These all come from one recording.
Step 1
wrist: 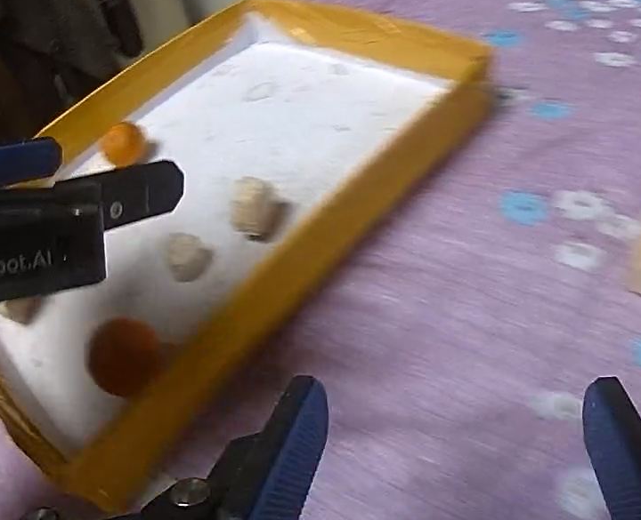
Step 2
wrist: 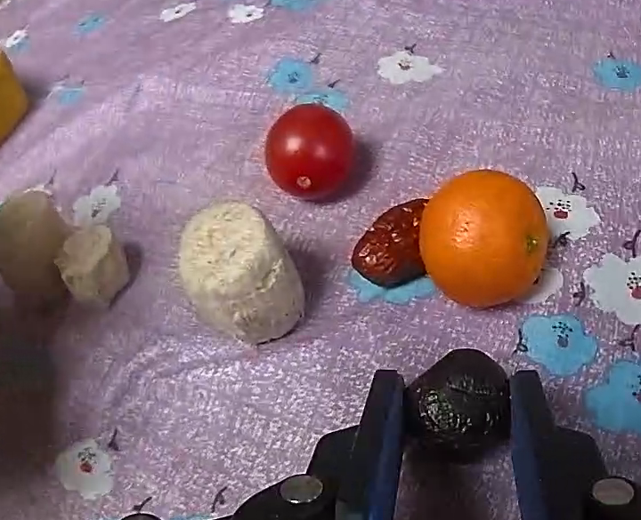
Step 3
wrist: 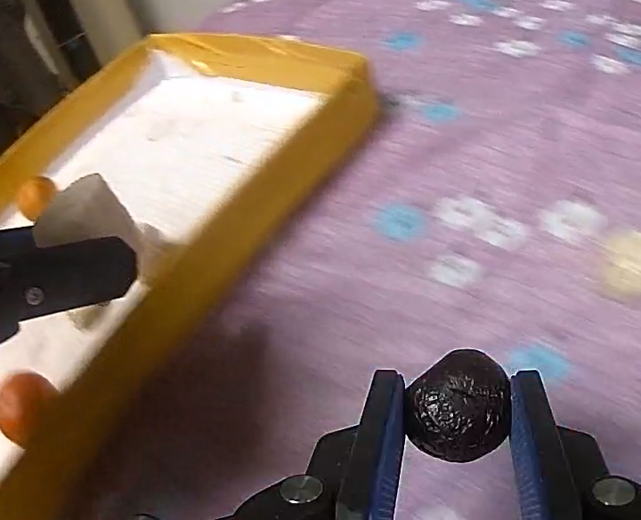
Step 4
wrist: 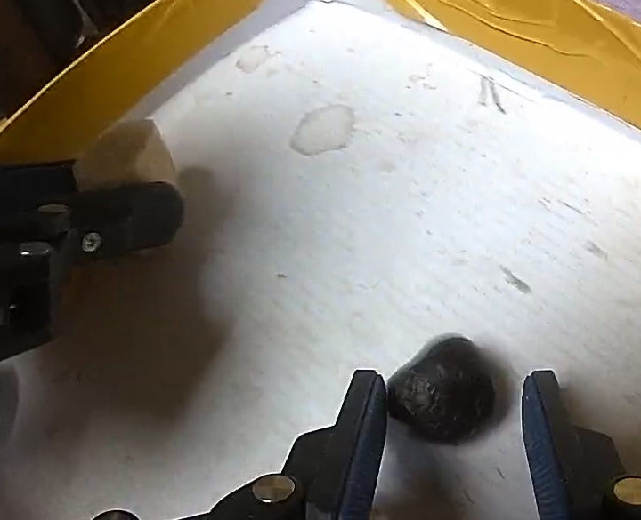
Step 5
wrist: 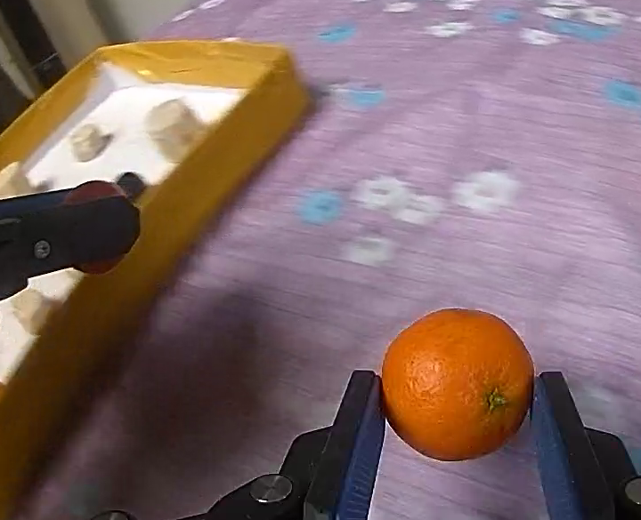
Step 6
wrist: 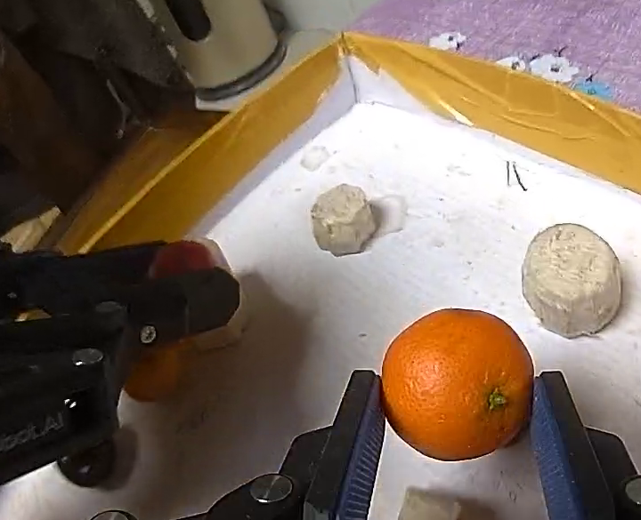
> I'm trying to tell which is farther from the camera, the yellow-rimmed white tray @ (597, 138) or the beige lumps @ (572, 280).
The yellow-rimmed white tray
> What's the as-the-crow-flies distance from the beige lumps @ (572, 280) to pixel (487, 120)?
3.9 inches
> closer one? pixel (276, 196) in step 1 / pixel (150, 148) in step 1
Pixel (276, 196) in step 1
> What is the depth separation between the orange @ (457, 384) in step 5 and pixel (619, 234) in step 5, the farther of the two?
3.2 inches
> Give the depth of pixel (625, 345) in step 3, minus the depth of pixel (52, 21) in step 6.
-23.1 inches
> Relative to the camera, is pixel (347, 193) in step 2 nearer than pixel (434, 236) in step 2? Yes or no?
No
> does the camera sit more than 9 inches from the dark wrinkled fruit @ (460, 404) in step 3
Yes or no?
No
